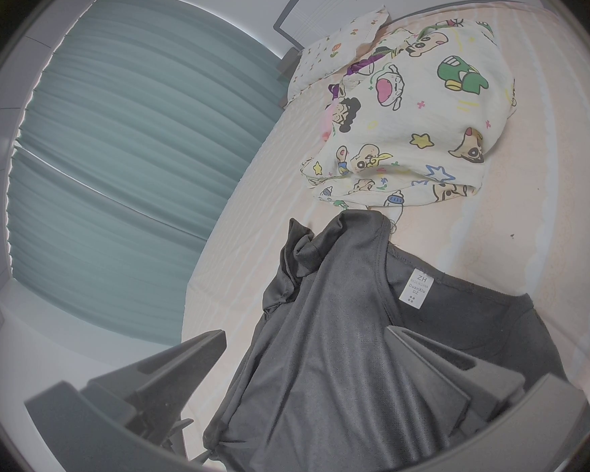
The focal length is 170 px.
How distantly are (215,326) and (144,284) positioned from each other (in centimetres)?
156.4

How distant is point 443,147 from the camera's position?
12.0cm

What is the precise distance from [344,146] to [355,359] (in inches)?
9.50

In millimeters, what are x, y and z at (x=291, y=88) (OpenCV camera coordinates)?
(-26, -908, 887)

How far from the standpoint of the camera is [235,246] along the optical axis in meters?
0.58

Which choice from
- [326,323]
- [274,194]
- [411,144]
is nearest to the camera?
[411,144]

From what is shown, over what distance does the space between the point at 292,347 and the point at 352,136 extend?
269mm

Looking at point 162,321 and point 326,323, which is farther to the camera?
point 162,321

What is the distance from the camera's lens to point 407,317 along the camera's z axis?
4.92 inches

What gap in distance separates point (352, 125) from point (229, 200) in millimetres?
1050

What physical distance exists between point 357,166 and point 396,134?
55mm

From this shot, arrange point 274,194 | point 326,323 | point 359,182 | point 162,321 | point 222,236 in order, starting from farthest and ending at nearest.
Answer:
point 162,321 → point 222,236 → point 274,194 → point 359,182 → point 326,323

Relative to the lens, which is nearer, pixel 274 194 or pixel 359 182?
pixel 359 182

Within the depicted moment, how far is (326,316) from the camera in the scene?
18.8 cm

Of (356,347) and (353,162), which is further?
(353,162)

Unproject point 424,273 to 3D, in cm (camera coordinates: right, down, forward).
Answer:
(11.5, 3.2, 13.0)

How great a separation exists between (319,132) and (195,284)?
3.337ft

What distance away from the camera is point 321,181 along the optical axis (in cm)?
29.4

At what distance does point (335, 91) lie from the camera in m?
0.43

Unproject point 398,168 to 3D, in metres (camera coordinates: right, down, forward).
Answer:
(0.107, -0.071, 0.159)

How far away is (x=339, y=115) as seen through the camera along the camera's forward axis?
19.5 cm

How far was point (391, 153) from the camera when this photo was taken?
159 mm

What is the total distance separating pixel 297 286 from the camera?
0.24 m
